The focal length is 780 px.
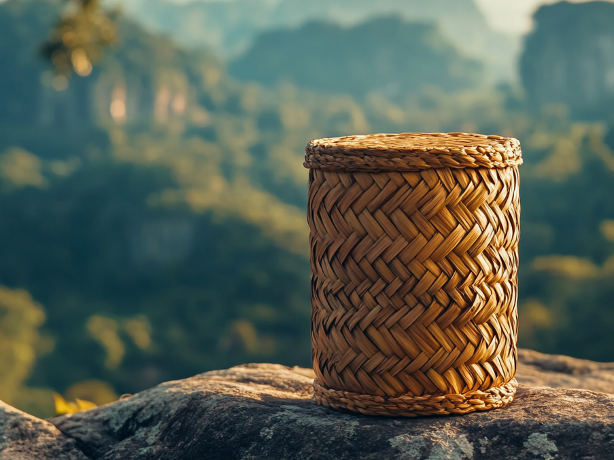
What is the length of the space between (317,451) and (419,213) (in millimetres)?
661

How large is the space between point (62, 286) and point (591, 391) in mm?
74459

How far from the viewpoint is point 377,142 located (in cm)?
221

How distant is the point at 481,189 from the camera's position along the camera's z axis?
2.08 meters

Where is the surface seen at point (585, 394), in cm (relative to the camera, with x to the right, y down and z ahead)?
(83, 49, 227)

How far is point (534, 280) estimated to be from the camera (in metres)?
48.8

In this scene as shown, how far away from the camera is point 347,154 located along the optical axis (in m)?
2.05

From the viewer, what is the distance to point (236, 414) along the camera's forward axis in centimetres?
215

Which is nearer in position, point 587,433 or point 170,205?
point 587,433

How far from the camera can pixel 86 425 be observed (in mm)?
2466

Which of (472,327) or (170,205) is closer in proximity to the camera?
(472,327)

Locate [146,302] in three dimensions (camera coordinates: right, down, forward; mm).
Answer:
(-13490, 6091, 67530)

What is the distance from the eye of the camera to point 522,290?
49417mm

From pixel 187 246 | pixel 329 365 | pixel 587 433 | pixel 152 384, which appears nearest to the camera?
pixel 587 433

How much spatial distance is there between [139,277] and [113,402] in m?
72.8

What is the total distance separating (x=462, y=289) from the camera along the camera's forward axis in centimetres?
209

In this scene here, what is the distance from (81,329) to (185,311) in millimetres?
7906

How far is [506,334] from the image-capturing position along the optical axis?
7.25ft

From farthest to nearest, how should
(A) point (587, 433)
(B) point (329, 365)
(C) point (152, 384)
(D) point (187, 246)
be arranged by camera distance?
1. (D) point (187, 246)
2. (C) point (152, 384)
3. (B) point (329, 365)
4. (A) point (587, 433)

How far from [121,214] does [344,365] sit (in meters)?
77.1

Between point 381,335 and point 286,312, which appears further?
point 286,312

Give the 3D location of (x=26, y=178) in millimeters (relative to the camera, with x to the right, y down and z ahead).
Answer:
(-28359, -5275, 81933)

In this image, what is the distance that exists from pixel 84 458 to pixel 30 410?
151ft
